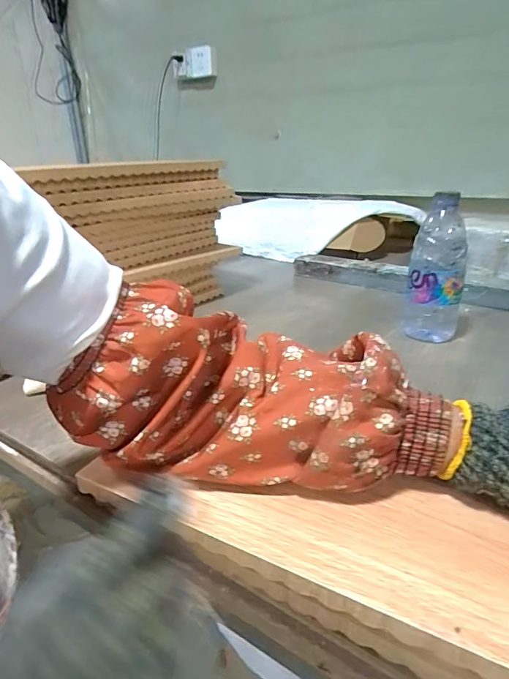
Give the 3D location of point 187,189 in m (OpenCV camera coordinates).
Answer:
(-0.105, -0.235, 0.671)

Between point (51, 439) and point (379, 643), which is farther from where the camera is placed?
point (51, 439)

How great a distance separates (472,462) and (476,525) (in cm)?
3.4

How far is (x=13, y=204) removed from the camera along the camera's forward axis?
201mm

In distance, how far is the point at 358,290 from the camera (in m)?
0.799

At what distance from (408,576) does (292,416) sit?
0.094m

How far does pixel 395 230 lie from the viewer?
119.1cm

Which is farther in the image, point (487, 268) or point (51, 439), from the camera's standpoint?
point (487, 268)

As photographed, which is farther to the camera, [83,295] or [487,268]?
[487,268]

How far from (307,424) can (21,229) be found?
177mm

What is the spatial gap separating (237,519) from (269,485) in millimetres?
27

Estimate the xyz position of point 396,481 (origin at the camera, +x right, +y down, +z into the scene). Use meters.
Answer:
(0.087, 0.087, 0.260)

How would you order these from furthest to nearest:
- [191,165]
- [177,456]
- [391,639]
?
[191,165], [177,456], [391,639]

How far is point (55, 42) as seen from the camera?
157.4 cm

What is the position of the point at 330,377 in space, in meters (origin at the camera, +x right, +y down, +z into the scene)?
(0.046, 0.022, 0.254)

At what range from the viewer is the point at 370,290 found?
2.595 ft

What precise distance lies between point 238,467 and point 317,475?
0.046 metres

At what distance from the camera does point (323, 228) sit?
38.24 inches

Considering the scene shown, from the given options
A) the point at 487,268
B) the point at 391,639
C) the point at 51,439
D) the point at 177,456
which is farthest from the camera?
the point at 487,268

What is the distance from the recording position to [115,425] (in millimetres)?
267

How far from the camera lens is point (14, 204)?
7.94 inches

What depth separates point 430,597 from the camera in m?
0.194

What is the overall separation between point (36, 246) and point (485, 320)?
2.074ft
